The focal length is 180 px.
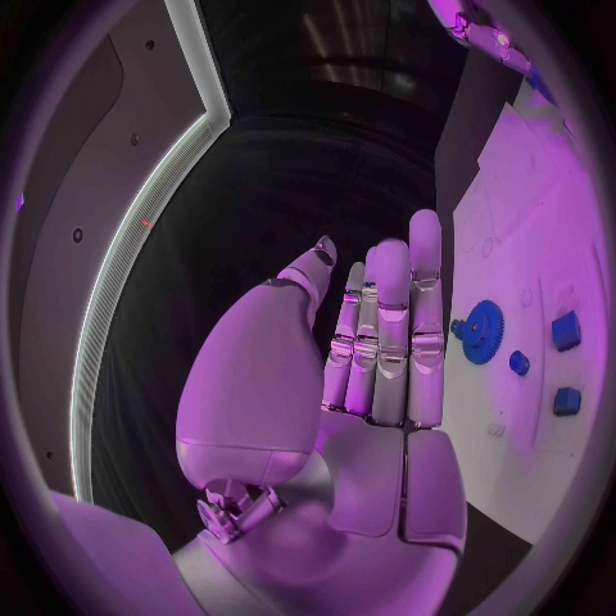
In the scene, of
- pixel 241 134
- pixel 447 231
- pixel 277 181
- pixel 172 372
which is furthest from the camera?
pixel 241 134

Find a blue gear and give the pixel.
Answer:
(484,330)

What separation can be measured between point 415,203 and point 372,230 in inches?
10.74

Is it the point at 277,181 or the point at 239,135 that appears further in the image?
the point at 239,135

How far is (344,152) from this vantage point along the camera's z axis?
81.5cm

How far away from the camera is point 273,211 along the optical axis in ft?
2.508

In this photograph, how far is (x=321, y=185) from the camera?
76.6 centimetres

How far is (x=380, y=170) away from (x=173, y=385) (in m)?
1.307

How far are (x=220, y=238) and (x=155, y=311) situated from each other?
1.636ft

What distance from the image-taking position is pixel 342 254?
2.154 feet

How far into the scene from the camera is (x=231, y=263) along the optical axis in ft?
2.372

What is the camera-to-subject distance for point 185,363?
2.096 feet

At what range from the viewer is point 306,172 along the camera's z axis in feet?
2.644

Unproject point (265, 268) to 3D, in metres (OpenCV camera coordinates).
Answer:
(-0.185, -0.130, 0.688)

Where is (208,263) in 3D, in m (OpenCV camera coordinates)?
(-0.491, -0.173, 0.747)

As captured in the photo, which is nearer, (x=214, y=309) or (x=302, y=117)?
(x=214, y=309)

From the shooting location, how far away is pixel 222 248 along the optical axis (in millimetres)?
755

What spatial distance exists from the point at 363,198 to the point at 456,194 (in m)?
0.489
